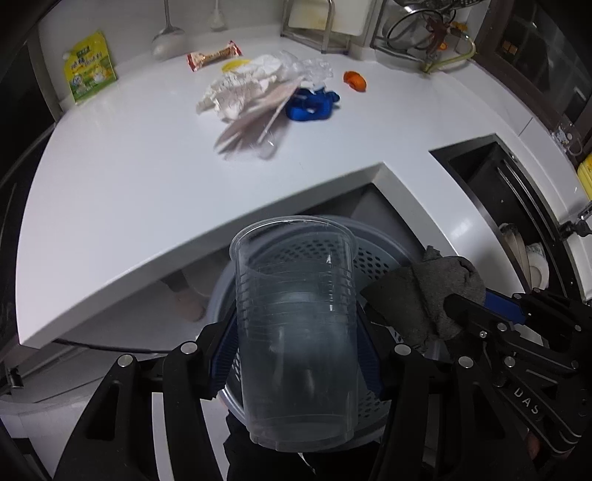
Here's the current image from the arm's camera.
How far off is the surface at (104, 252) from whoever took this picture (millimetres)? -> About 149 millimetres.
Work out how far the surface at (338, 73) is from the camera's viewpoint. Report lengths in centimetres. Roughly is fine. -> About 34 centimetres.
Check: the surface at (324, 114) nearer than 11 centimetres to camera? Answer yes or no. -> No.
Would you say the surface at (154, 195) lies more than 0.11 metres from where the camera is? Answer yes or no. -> Yes.
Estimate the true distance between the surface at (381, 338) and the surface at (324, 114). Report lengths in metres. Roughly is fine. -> About 0.25 metres.
